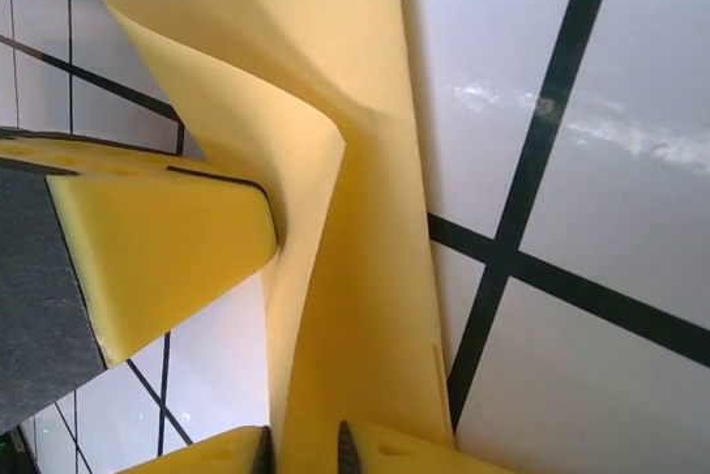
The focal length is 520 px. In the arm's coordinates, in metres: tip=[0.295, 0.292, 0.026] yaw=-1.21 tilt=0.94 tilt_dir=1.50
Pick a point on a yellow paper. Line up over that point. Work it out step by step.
Yellow paper: at (270, 39)
Going straight down, the gripper lands at: (335, 438)
Offset right in the image ≈ -0.014 m
Offset up in the image ≈ 0.076 m
Image right, in the arm's axes = (cos(yaw), sin(yaw)) = (cos(-1.21), sin(-1.21)) = (0.353, -0.936)
Image up, in the arm's axes = (-sin(yaw), cos(yaw)) = (0.936, 0.353)
Move = offset right × image right + offset up × image up = -0.014 × (0.353, -0.936) + 0.076 × (0.936, 0.353) = (0.066, 0.040) m
New position = tip + move = (0.295, 0.292) + (0.066, 0.040) = (0.361, 0.332) m
Distance to move = √(0.066² + 0.040²) = 0.077 m
Lined up to begin with (within 0.02 m)? 0.077 ≥ 0.02, so no
